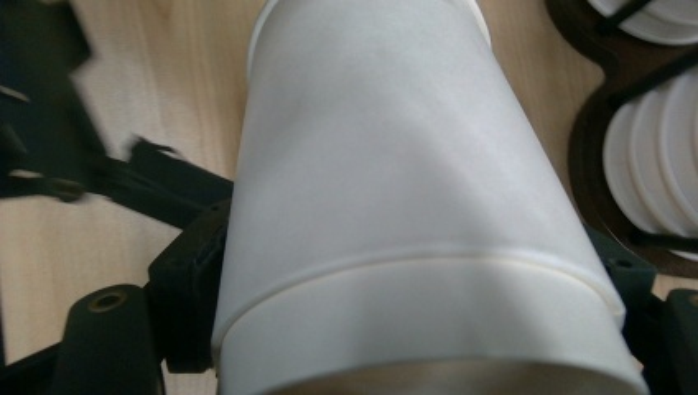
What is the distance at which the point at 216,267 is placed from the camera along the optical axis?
7.6 centimetres

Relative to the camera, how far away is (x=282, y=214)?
6.0 centimetres

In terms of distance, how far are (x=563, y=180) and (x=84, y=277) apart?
0.24 m

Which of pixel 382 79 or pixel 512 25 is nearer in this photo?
pixel 382 79

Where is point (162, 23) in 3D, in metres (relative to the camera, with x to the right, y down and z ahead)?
(-0.097, -0.090, 0.185)

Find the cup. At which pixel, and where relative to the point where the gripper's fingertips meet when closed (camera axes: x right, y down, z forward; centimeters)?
[395, 165], offset (-0.1, -1.2, -5.5)

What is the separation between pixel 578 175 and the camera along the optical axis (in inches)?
6.67

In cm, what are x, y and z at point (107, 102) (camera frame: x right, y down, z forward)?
(-12.2, -4.8, 18.0)

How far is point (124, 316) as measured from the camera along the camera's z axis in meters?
0.06

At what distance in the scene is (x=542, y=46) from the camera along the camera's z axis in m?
0.18

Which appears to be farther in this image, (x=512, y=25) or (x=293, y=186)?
(x=512, y=25)

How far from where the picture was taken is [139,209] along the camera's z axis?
3.90 inches

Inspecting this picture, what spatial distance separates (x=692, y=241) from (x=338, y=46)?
0.16 meters

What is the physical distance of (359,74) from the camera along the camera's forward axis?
0.07m

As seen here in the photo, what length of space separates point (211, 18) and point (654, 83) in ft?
0.68

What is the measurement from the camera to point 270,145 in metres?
0.07

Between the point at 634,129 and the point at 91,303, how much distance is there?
0.637 feet

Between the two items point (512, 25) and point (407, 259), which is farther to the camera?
point (512, 25)
